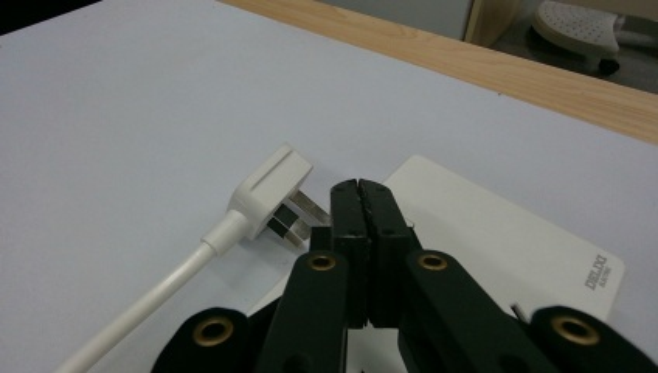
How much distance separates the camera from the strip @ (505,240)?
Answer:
roughly 4.7 inches
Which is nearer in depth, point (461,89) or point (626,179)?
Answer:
point (626,179)
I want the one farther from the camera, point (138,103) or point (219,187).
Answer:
point (138,103)
